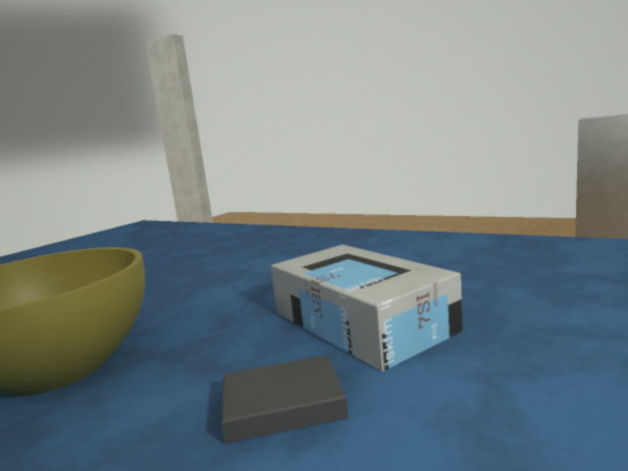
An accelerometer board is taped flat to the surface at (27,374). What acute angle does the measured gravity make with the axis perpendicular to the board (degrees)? Roughly 56 deg
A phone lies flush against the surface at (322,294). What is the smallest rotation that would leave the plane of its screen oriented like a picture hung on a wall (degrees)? Roughly 0 deg
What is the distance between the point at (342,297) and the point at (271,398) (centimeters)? Roughly 7.9 centimetres
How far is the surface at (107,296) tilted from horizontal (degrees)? Roughly 85 deg
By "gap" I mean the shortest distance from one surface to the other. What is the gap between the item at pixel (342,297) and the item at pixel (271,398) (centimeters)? Roughly 2.3 centimetres
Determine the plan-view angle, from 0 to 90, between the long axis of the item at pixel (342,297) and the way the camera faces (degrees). Roughly 33 deg
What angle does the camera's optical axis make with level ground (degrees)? Roughly 13 deg
